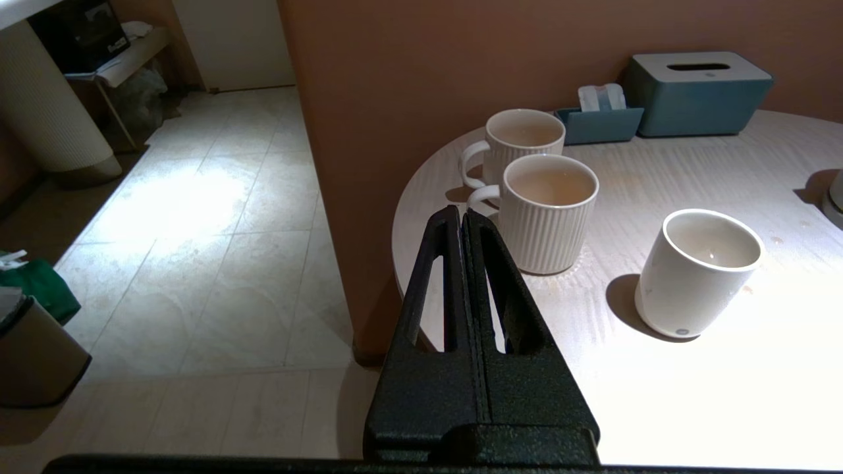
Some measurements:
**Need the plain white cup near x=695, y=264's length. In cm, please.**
12 cm

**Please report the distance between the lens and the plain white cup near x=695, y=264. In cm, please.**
33 cm

